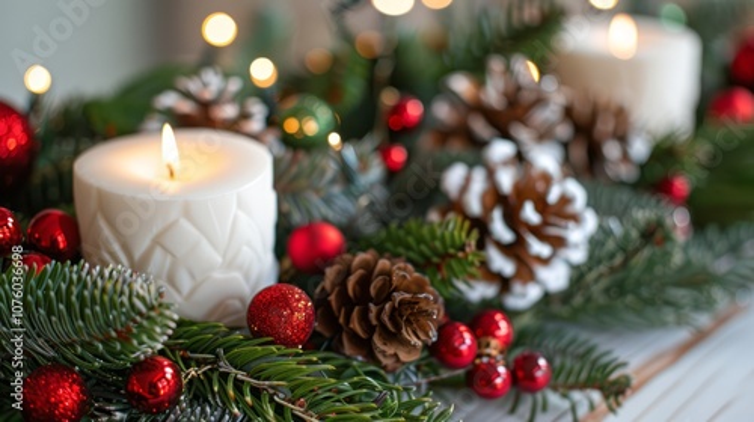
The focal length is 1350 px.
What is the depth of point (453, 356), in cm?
52.9
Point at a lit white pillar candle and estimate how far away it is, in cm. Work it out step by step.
Pixel: (183, 216)
Edge pixels: (77, 159), (276, 269)
Apparent size = sqrt((276 - 77)^2 + (269 - 159)^2) = 227 px
Actual size ≈ 8.7 cm
Distance = focal length * actual size / apparent size = 1350 * 8.7 / 227 = 51.7 cm
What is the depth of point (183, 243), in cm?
50.8
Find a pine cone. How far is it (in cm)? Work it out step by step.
Pixel: (522, 220)
Edge pixels: (483, 152), (564, 288)
Apparent size = sqrt((564 - 483)^2 + (288 - 152)^2) = 158 px
Actual size ≈ 6.8 cm
Distance = focal length * actual size / apparent size = 1350 * 6.8 / 158 = 58.1 cm
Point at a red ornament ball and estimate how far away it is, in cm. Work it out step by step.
Pixel: (281, 315)
Edge pixels: (249, 306), (312, 323)
Apparent size = sqrt((312 - 249)^2 + (323 - 306)^2) = 65 px
Actual size ≈ 2.4 cm
Distance = focal length * actual size / apparent size = 1350 * 2.4 / 65 = 49.8 cm
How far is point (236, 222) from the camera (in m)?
0.515
